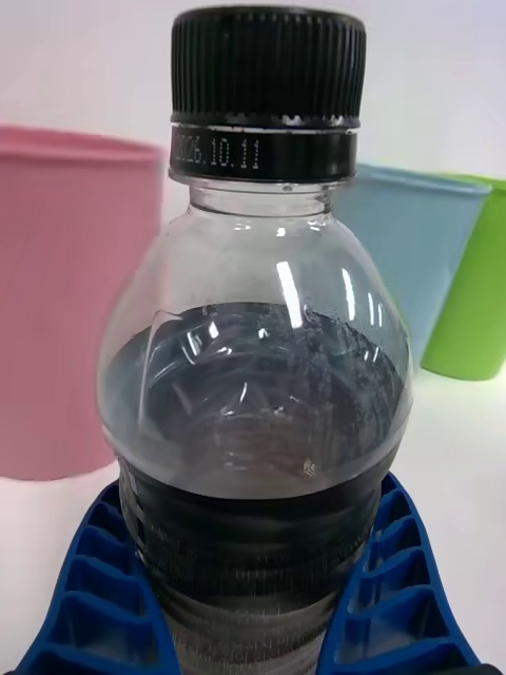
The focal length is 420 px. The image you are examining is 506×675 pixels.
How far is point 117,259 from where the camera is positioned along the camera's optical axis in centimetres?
24.9

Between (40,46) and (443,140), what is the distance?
1.615 ft

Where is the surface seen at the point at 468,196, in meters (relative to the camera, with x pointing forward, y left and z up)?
(0.324, -0.171, 0.113)

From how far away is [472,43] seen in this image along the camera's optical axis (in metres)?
0.51

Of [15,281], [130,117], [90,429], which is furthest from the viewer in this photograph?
[130,117]

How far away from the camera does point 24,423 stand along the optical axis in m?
0.27

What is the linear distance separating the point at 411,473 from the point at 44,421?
11.41 inches

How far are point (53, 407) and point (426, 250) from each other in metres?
0.31

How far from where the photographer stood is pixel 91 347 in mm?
262

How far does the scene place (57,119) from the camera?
365mm

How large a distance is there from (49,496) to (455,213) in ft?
1.22

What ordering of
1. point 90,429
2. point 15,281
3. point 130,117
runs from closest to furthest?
1. point 15,281
2. point 90,429
3. point 130,117

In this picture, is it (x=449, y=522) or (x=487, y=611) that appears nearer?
(x=487, y=611)

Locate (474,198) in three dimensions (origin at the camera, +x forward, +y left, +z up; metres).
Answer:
(0.329, -0.179, 0.113)

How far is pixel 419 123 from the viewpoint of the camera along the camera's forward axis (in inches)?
21.00

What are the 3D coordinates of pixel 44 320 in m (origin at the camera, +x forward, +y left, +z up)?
(0.239, 0.120, 0.011)

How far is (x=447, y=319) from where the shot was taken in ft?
1.58

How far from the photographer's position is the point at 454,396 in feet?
1.55

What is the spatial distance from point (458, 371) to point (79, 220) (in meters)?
0.46

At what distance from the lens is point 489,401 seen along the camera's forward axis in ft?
1.55

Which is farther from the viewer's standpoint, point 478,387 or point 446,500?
point 478,387

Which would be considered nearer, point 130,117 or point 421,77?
point 130,117

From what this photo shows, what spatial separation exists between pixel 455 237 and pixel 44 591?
1.260 ft
